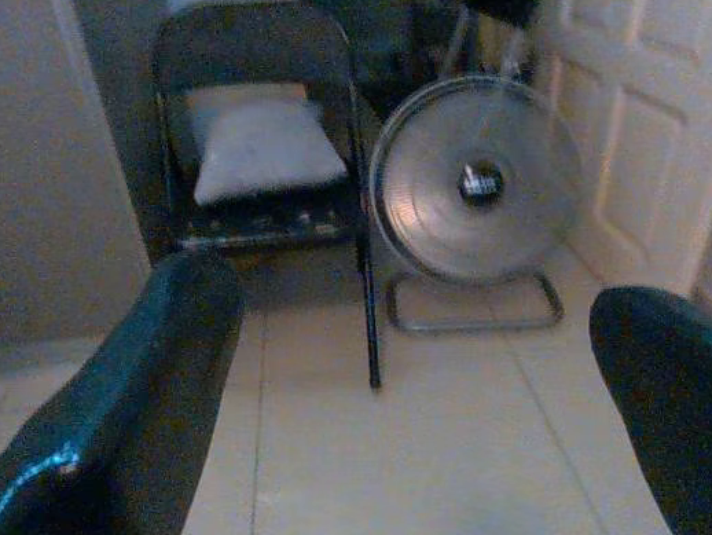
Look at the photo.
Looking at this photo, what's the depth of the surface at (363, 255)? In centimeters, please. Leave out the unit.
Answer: 105
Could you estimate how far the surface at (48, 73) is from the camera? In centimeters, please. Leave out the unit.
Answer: 87
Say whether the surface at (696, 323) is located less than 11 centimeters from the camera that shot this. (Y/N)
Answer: Y
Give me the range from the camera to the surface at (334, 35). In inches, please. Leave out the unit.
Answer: 41
